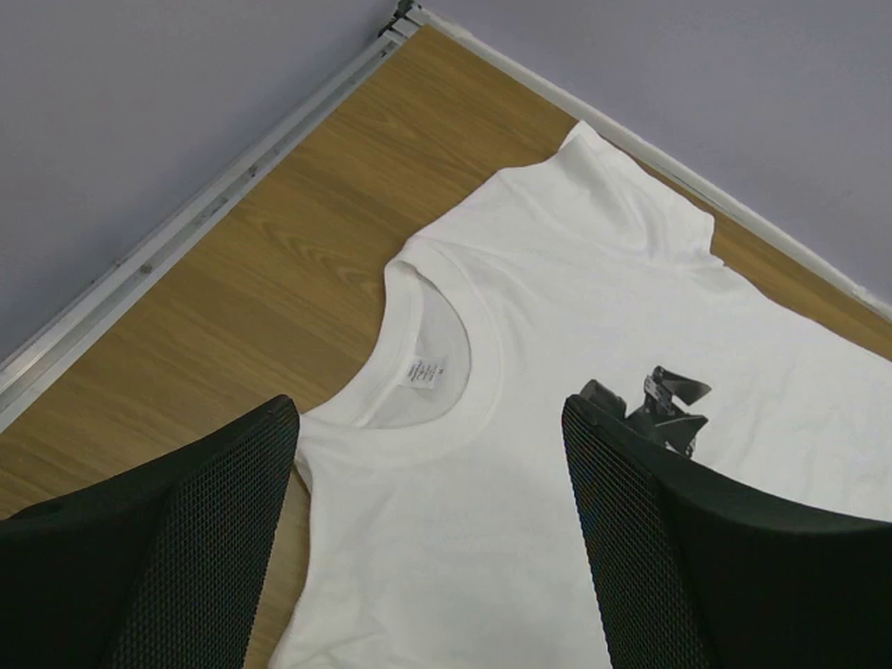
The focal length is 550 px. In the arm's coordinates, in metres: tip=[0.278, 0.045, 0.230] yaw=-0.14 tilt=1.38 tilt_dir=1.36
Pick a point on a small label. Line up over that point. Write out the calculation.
Small label: pixel (425, 372)
Spot straight below the gripper: (328, 533)
Gap right in the picture ≈ 0.059 m
Gap up in the picture ≈ 0.113 m
Picture right, in the arm's axes = (cos(yaw), sin(yaw)) = (cos(-0.14), sin(-0.14)) = (0.990, -0.140)
Picture up, in the arm's axes = (-sin(yaw), cos(yaw)) = (0.140, 0.990)
Move = gap right · picture right + gap up · picture up = 0.059 · (0.990, -0.140) + 0.113 · (0.140, 0.990) = (0.074, 0.104) m
Goal = tip + move = (0.278, 0.045) + (0.074, 0.104) = (0.352, 0.149) m
Distance to move = √(0.074² + 0.104²) = 0.128 m
Lined up to begin with (within 0.02 m)? 0.128 ≥ 0.02, so no
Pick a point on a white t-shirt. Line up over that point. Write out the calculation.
White t-shirt: pixel (574, 272)
Spot straight below the gripper: (328, 533)
Gap right in the picture ≈ 0.191 m
Gap up in the picture ≈ 0.227 m
Picture right, in the arm's axes = (cos(yaw), sin(yaw)) = (cos(-0.14), sin(-0.14)) = (0.990, -0.140)
Picture up, in the arm's axes = (-sin(yaw), cos(yaw)) = (0.140, 0.990)
Move = gap right · picture right + gap up · picture up = 0.191 · (0.990, -0.140) + 0.227 · (0.140, 0.990) = (0.221, 0.198) m
Goal = tip + move = (0.278, 0.045) + (0.221, 0.198) = (0.499, 0.243) m
Distance to move = √(0.221² + 0.198²) = 0.297 m
Lined up to begin with (within 0.02 m)? 0.297 ≥ 0.02, so no
